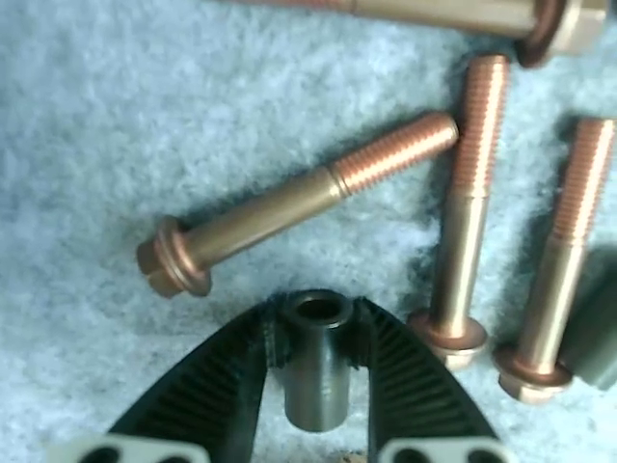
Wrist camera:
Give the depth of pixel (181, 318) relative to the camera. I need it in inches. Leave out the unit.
4.4
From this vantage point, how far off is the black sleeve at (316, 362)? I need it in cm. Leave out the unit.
10.0
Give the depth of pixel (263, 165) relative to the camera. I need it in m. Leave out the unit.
0.095
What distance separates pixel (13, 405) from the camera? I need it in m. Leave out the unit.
0.124
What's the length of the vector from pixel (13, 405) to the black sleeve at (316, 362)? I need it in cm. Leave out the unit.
9.2
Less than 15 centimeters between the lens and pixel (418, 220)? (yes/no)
yes
